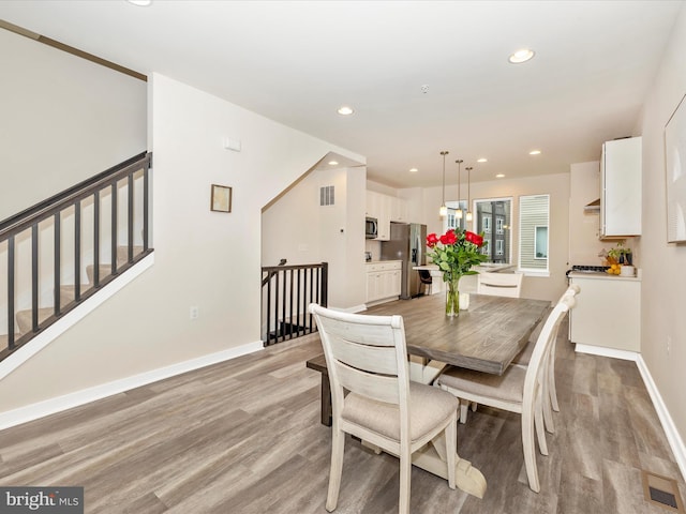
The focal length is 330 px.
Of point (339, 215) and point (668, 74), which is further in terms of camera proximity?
point (339, 215)

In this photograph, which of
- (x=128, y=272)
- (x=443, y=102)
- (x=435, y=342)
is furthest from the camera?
(x=443, y=102)

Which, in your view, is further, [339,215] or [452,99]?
[339,215]

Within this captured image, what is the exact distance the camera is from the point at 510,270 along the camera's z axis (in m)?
5.95

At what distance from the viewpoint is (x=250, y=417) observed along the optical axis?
231 cm

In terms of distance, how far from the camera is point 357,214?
5699mm

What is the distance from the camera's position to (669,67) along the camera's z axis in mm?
2312

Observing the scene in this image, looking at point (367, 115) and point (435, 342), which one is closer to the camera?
point (435, 342)

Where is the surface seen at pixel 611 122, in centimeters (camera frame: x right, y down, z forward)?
(304, -153, 373)

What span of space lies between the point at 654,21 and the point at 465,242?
181 centimetres

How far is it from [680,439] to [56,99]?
5322mm

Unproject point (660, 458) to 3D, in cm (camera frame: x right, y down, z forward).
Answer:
(182, 116, 188)

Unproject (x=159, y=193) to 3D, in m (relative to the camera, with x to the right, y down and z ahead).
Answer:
(-1.62, -0.56, 2.90)

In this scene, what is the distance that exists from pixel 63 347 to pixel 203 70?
95.1 inches

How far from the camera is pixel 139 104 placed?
358cm

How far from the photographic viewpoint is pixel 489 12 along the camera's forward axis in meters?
2.01

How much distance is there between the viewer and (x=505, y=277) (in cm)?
336

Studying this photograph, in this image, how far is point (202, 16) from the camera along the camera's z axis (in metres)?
2.10

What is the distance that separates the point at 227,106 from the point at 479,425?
3607mm

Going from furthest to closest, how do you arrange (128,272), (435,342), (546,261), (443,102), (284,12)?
(546,261), (443,102), (128,272), (284,12), (435,342)

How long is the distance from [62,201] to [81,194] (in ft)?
0.45

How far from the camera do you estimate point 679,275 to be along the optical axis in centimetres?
207

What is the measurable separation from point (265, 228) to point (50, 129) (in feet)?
8.75
